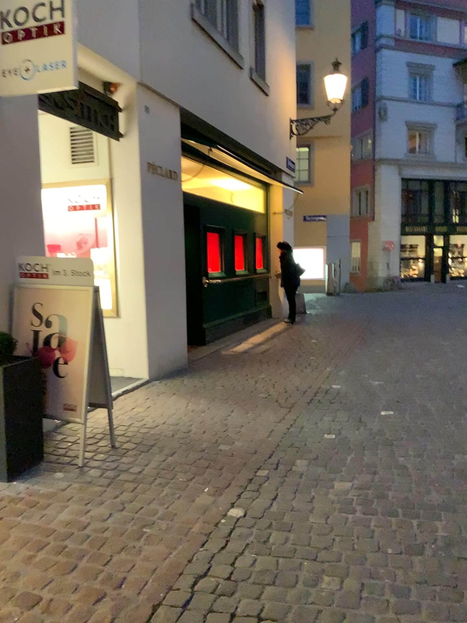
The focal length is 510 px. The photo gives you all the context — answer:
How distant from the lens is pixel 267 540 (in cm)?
240

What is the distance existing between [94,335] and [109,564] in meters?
1.62

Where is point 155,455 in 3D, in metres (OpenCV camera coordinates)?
(-0.51, 1.00, 3.44)

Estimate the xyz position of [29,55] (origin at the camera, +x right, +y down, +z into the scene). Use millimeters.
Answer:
(-1251, -1529, 3168)

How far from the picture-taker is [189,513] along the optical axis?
2682mm

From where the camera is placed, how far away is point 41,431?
3.51m

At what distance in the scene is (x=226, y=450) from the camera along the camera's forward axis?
3.52m

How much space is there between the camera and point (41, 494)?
114 inches

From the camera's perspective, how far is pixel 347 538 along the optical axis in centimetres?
236

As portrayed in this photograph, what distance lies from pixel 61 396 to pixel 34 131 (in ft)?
6.14

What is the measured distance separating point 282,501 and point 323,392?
2.16m

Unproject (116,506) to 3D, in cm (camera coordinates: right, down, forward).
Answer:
(-62, 108, 276)

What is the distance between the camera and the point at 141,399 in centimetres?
466

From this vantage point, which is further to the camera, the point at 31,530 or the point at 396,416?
the point at 396,416

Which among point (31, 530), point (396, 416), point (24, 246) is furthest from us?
point (396, 416)

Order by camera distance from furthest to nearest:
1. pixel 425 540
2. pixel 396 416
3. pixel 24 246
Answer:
pixel 396 416 → pixel 24 246 → pixel 425 540

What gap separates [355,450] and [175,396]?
192cm

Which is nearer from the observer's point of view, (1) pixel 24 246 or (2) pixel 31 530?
(2) pixel 31 530

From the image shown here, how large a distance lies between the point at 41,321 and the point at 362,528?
2357 millimetres

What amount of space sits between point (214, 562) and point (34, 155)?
2928mm

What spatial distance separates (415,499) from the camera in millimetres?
2656

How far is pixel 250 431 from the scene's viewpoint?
12.8 ft
